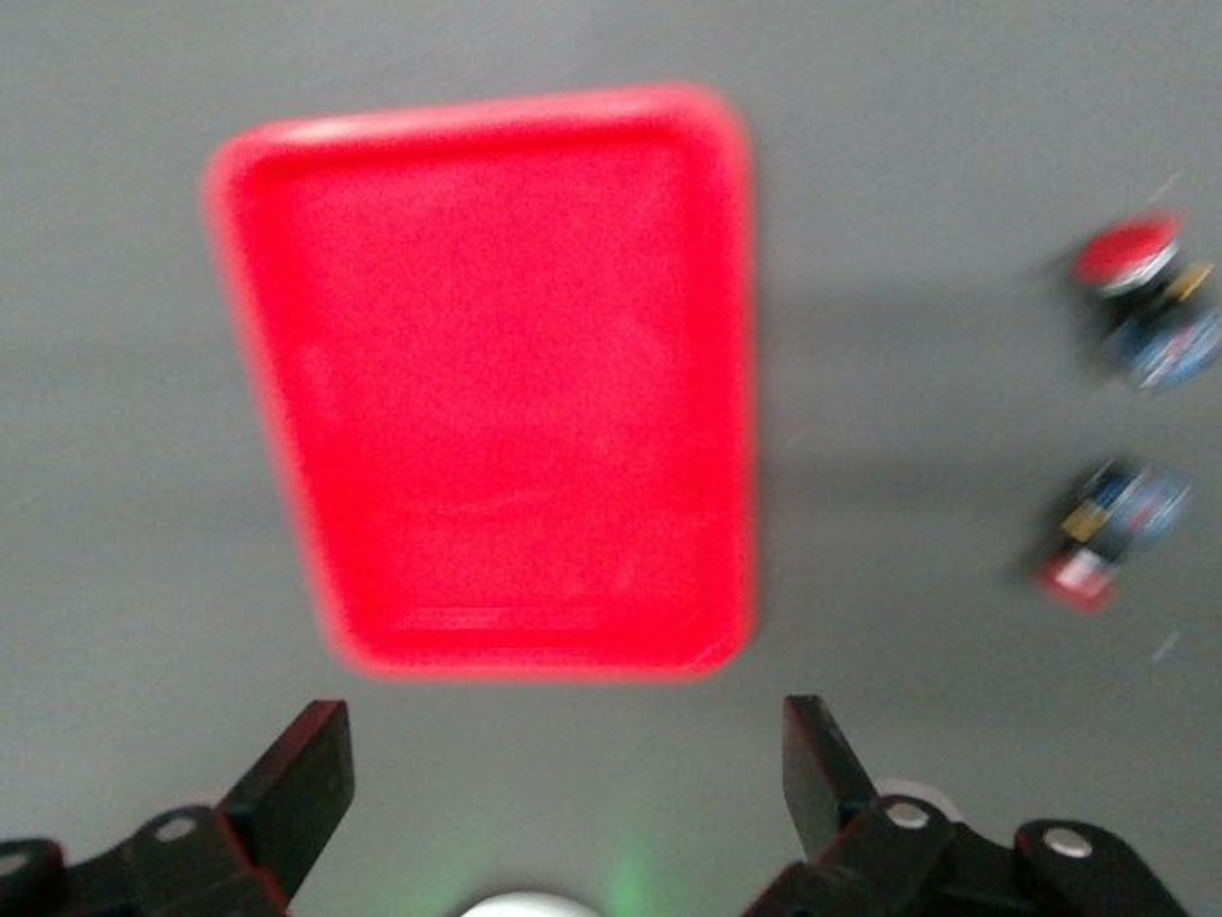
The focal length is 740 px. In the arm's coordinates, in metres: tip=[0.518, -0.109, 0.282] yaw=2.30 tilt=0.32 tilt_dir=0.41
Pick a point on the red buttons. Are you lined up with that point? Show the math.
Red buttons: pixel (1081, 575)
Spot straight below the gripper: (648, 386)
Gap right in the image: about 0.262 m
Gap up in the image: about -0.116 m
Image right, in the arm's axes = (cos(yaw), sin(yaw)) = (cos(2.30), sin(2.30)) = (-0.666, 0.746)
Image up, in the arm's axes = (-sin(yaw), cos(yaw)) = (-0.746, -0.666)
Move = gap right * image right + gap up * image up = 0.262 * (-0.666, 0.746) + (-0.116) * (-0.746, -0.666) = (-0.088, 0.273) m
Goal = tip + move = (0.518, -0.109) + (-0.088, 0.273) = (0.430, 0.164) m
Distance to move = sqrt((-0.088)^2 + 0.273^2) = 0.287 m
Lined up (within 0.02 m)? 0.287 >= 0.02, so no
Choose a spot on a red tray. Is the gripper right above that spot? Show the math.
Red tray: pixel (499, 381)
Spot straight below the gripper: (648, 386)
Gap right in the image: about -0.087 m
Gap up in the image: about 0.003 m
Image right, in the arm's axes = (cos(yaw), sin(yaw)) = (cos(2.30), sin(2.30)) = (-0.666, 0.746)
Image up, in the arm's axes = (-sin(yaw), cos(yaw)) = (-0.746, -0.666)
Move = gap right * image right + gap up * image up = -0.087 * (-0.666, 0.746) + 0.003 * (-0.746, -0.666) = (0.056, -0.067) m
Goal = tip + move = (0.518, -0.109) + (0.056, -0.067) = (0.574, -0.176) m
Distance to move = sqrt(0.056^2 + (-0.067)^2) = 0.087 m
Lined up (within 0.02 m)? 0.087 >= 0.02, so no
